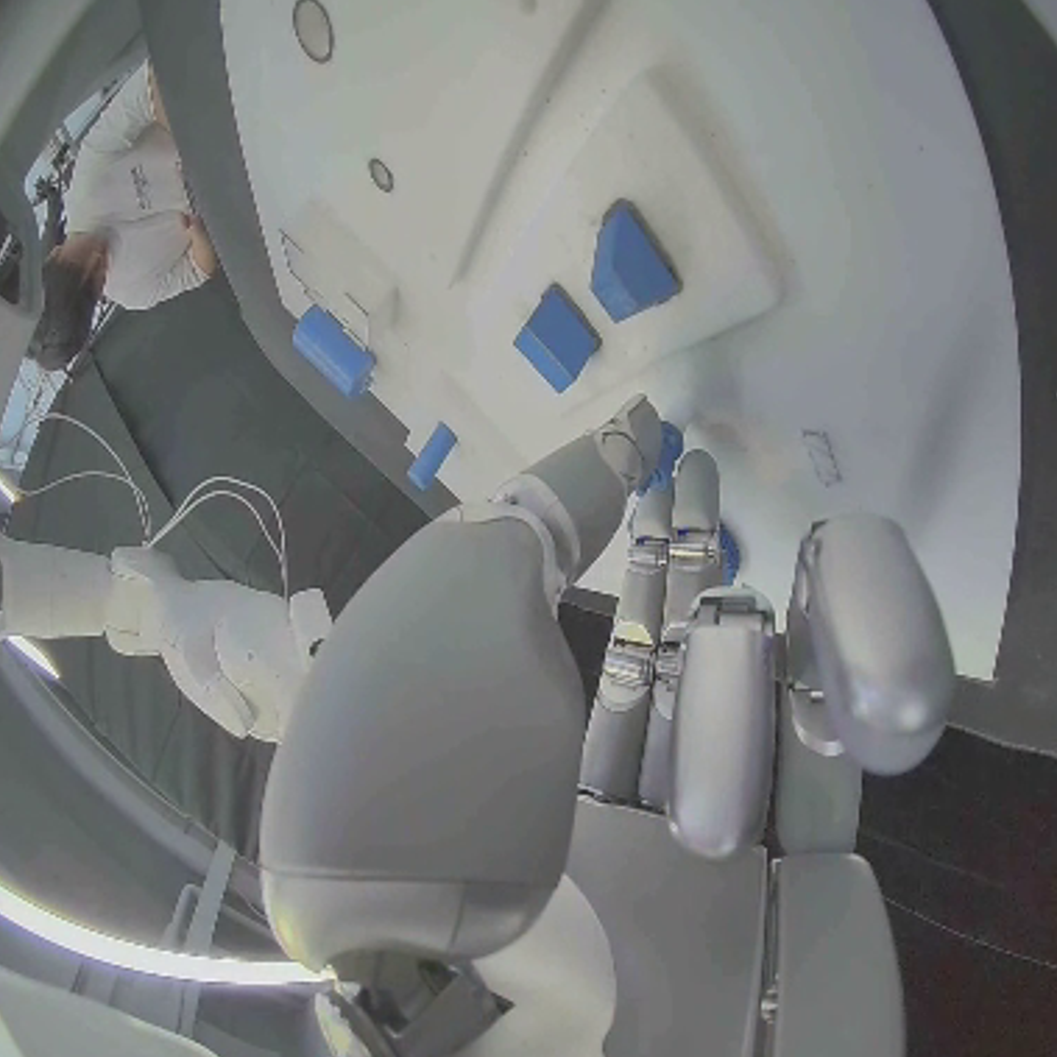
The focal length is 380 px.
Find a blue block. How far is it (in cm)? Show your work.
Location: (631, 274)
Opposite edges: (601, 226), (649, 307)
Size in the image = √((649 − 601)² + (307 − 226)²) = 94 px
Physical size ≈ 2.0 cm
Distance = focal length × physical size ÷ size in the image = 380 × 2.0 ÷ 94 = 8.1 cm
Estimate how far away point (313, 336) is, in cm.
22.1
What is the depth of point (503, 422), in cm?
20.3
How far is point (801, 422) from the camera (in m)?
0.10
